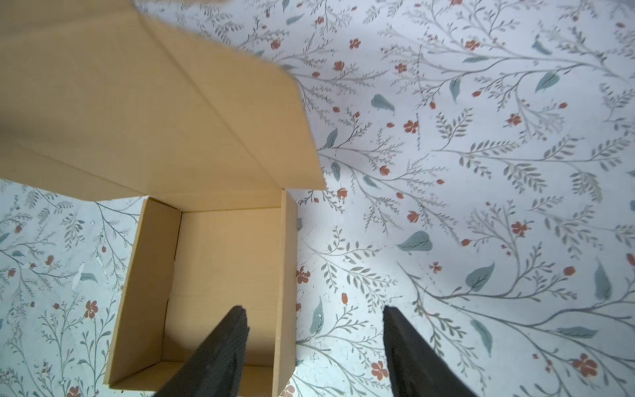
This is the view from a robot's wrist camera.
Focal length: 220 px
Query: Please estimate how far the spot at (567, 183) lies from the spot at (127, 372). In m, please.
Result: Best guess: 0.450m.
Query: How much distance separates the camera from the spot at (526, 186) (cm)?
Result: Approximately 22.7cm.
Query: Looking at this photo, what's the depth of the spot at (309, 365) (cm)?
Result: The spot at (309, 365) sits about 21.3cm away.
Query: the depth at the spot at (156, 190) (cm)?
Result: It's roughly 21.2cm from the lens.
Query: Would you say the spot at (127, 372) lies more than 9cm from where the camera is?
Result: yes
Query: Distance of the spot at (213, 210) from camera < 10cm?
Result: no
